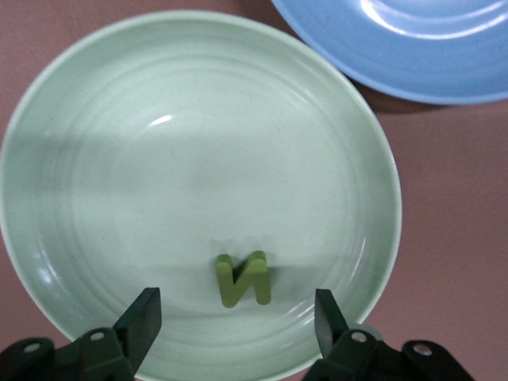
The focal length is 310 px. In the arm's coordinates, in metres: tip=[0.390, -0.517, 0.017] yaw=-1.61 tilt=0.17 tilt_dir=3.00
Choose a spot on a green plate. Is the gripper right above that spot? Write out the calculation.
Green plate: at (95, 119)
Going straight down, the gripper lands at: (238, 297)
Error right in the image ≈ -0.070 m
Error up in the image ≈ 0.099 m
Image right, in the arm's axes = (cos(yaw), sin(yaw)) = (cos(-1.61), sin(-1.61)) = (-0.039, -0.999)
Image up, in the arm's axes = (-sin(yaw), cos(yaw)) = (0.999, -0.039)
Move = error right × image right + error up × image up = -0.070 × (-0.039, -0.999) + 0.099 × (0.999, -0.039) = (0.102, 0.066) m
Goal = tip + move = (0.390, -0.517) + (0.102, 0.066) = (0.492, -0.451) m
Length of the move = √(0.102² + 0.066²) = 0.121 m
Lined up (within 0.02 m)? 0.121 ≥ 0.02, so no
